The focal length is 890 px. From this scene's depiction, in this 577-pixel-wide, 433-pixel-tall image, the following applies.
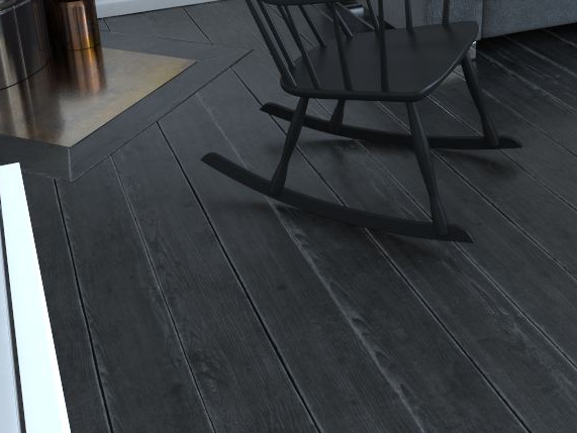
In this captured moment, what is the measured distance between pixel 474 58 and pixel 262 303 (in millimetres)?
1541

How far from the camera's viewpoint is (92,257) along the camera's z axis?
7.14 ft

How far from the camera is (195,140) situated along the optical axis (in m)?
2.68

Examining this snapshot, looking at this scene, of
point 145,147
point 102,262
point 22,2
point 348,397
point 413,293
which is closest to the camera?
point 348,397

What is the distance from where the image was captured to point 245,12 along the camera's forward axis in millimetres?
3718

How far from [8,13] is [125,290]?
1.43 m

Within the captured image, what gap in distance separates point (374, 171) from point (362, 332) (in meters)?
0.69

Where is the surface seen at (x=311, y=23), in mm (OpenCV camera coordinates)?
(63, -526, 2391)

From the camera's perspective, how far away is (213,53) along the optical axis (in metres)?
3.31

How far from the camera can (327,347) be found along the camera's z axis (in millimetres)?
1853

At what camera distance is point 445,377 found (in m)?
1.76

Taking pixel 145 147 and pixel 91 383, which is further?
pixel 145 147

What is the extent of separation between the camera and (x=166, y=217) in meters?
2.31

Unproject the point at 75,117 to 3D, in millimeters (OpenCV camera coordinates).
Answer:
(-689, -319, 2868)

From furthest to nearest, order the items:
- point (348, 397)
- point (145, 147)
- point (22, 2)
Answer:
point (22, 2)
point (145, 147)
point (348, 397)

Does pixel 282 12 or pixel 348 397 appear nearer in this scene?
pixel 348 397

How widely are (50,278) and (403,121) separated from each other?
1.18m

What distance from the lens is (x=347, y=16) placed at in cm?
361

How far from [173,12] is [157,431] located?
2443 millimetres

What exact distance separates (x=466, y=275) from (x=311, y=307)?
0.36m

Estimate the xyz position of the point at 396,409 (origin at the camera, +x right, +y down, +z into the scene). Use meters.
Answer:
(0.20, 0.35, 1.70)

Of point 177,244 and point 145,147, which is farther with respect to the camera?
point 145,147

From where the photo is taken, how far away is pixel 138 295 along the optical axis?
2.04 meters
